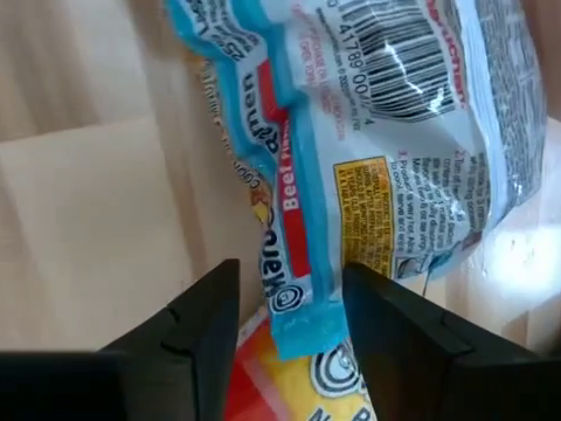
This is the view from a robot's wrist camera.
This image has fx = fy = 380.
Comparing the spot at [92, 313] and the blue-edged ramen packet near [375, 152], the more distant object is the spot at [92, 313].
In camera coordinates, the spot at [420, 104] has a depth of 9.0 cm.
The range from the camera to the spot at [470, 69] is 9.3 cm.
